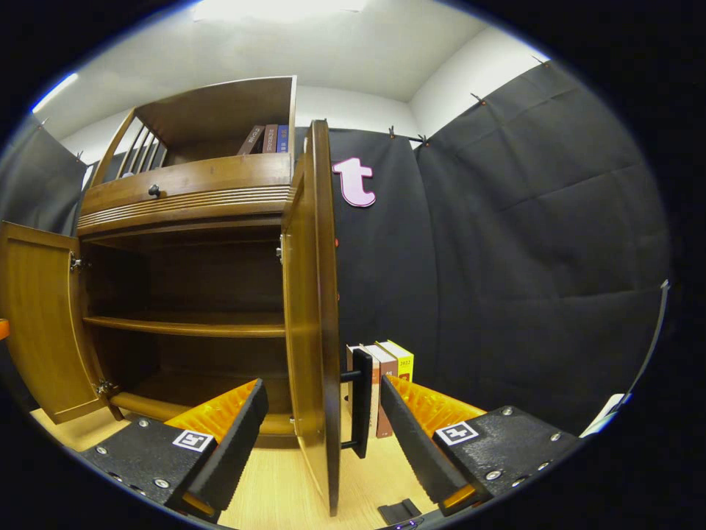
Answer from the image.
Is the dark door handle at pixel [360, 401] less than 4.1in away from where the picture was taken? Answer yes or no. no
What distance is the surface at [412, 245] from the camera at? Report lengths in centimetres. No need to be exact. 108
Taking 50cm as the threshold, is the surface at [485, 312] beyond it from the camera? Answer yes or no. yes
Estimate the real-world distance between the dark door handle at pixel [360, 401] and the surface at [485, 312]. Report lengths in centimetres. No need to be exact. 88
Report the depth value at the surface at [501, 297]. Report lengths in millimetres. 803
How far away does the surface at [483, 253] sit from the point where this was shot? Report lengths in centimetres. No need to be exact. 89
